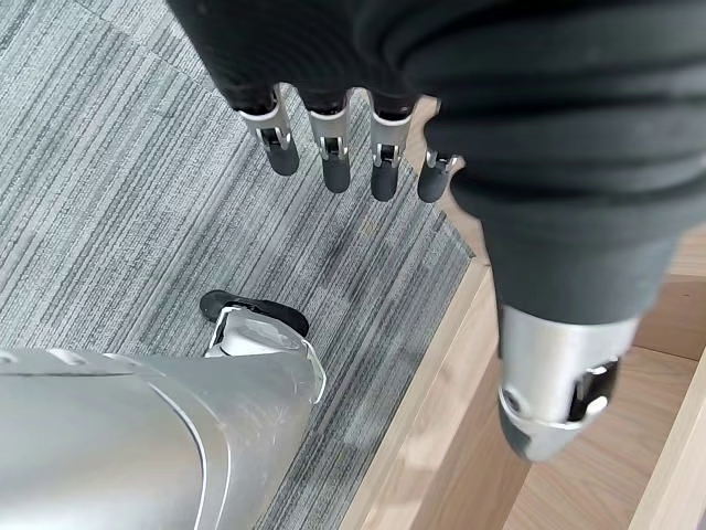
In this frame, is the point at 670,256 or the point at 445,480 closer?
the point at 670,256

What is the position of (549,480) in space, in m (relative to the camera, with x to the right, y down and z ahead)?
(0.383, 0.397, 0.699)

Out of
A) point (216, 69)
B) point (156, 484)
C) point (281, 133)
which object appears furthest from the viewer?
point (281, 133)

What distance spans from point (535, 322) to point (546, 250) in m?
0.018

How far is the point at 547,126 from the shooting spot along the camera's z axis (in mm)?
52

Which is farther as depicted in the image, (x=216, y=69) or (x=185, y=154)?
(x=185, y=154)

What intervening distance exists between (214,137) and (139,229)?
0.187m

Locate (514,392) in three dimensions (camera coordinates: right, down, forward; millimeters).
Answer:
(38, 27, 85)

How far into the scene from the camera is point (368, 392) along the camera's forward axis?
2.305ft

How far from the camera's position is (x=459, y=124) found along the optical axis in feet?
0.203

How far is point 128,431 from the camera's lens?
0.408ft

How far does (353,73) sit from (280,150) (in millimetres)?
85

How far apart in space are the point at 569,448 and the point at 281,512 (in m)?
0.578

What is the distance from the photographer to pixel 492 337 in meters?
0.735

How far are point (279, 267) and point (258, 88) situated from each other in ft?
1.745

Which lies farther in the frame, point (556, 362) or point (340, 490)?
point (340, 490)

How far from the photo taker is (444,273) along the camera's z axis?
747 millimetres

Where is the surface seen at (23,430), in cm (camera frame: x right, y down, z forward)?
(-9.8, 4.2, 9.9)

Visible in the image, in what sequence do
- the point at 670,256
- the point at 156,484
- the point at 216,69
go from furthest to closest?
the point at 156,484 > the point at 216,69 > the point at 670,256

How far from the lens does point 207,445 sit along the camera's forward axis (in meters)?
0.153

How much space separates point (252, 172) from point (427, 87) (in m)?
0.578

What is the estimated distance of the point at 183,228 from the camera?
55.4cm

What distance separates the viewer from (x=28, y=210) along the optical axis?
48.4 cm
